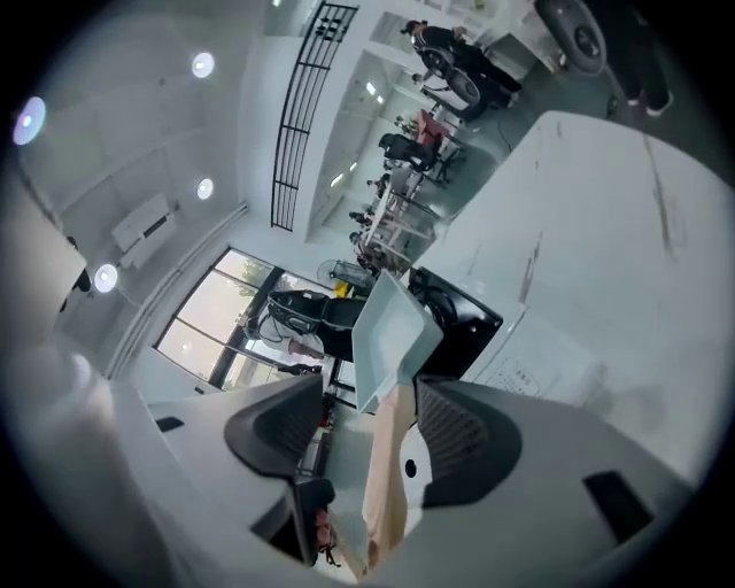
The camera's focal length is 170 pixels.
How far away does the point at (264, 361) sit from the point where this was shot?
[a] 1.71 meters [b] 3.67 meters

[b]

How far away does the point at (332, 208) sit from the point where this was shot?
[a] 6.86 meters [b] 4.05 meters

[a]

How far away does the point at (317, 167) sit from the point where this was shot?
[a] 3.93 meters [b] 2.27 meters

[a]

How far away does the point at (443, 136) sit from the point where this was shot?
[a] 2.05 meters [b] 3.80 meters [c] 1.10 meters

[a]

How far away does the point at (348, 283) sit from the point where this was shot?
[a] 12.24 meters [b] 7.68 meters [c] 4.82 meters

[c]

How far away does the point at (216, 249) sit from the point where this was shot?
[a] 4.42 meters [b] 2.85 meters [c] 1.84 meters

[a]

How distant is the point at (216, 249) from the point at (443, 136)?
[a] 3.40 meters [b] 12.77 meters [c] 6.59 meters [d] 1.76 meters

[c]

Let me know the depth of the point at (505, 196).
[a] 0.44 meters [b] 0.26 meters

[b]

